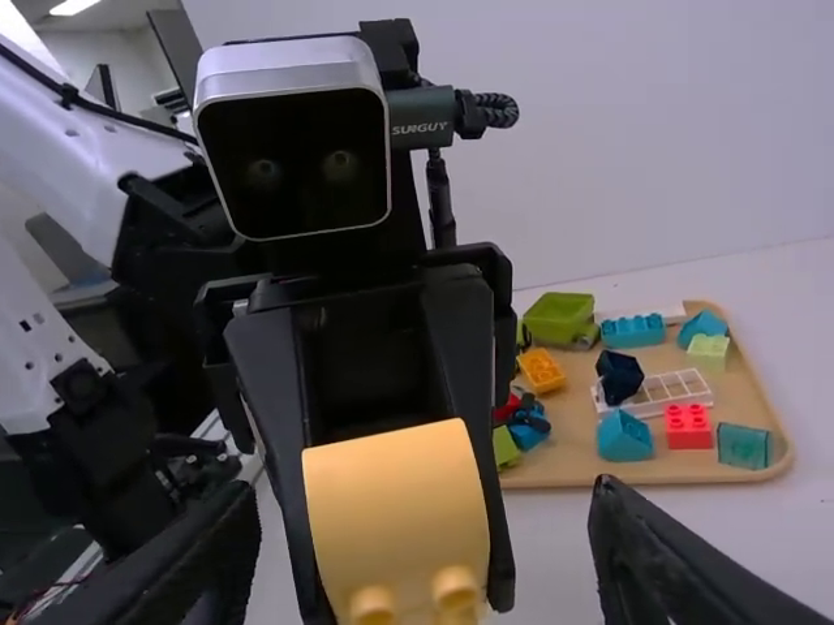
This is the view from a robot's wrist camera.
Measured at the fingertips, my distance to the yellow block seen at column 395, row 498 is 0.007 m.
